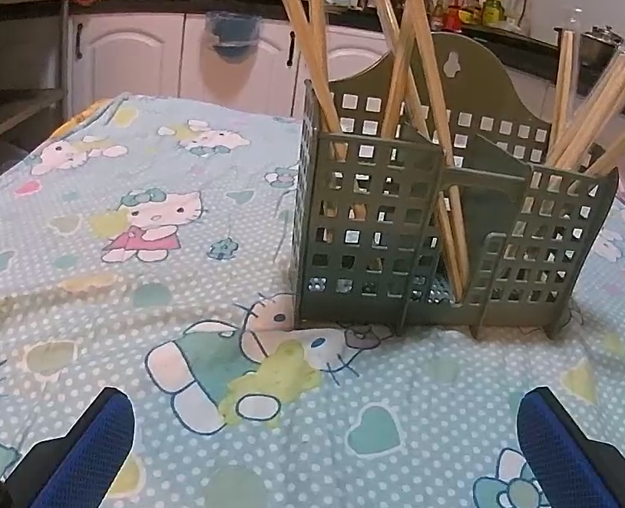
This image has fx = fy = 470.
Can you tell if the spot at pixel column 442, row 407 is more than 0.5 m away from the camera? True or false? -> False
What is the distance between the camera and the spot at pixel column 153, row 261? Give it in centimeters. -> Approximately 28.6 cm.
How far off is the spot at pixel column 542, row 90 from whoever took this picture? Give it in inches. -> It's roughly 34.9 in from the lens.
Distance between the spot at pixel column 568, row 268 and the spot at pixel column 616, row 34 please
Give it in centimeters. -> About 110.2 cm.
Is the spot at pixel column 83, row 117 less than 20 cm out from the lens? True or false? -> False
